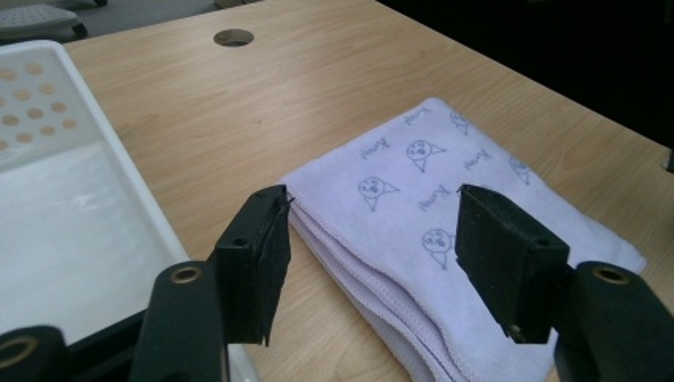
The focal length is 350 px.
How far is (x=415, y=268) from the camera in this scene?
0.202m

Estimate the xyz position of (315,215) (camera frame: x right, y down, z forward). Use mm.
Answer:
(-13, 16, 217)

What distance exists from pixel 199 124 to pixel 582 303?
315 millimetres

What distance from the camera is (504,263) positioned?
0.256ft

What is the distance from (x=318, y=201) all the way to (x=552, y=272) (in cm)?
16.6

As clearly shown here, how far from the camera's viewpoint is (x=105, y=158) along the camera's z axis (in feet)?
0.904

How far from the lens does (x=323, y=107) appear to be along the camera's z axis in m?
0.346

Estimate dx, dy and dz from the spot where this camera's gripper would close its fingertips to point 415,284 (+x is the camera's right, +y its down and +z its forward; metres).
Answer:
(0.035, 0.046, 0.082)

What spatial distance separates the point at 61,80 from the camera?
24.8 centimetres

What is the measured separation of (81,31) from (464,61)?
1.747 meters

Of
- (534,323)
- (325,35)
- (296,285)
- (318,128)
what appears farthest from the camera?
(325,35)

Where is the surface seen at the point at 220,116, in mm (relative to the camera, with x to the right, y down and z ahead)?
(-109, -69, 324)

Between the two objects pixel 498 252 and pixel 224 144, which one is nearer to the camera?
pixel 498 252

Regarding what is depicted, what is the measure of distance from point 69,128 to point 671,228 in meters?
0.486

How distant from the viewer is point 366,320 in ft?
0.680

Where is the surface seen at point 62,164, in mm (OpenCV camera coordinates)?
(-215, -20, 269)

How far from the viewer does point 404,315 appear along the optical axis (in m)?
0.182

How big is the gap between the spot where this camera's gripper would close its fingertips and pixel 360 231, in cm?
10.5

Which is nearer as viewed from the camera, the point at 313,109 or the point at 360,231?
the point at 360,231

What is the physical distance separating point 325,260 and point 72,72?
7.83 inches

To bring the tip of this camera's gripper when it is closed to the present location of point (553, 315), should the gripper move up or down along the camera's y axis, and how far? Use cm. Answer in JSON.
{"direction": "down", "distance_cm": 2.0}

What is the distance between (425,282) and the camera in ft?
0.645

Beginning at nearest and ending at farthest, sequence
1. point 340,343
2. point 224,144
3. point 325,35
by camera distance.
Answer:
point 340,343
point 224,144
point 325,35

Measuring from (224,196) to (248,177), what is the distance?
0.026 meters

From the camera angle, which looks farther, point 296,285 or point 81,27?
point 81,27

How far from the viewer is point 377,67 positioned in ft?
1.331

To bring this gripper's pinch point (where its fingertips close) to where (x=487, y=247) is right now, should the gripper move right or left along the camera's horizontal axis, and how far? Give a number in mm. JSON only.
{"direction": "right", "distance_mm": 27}
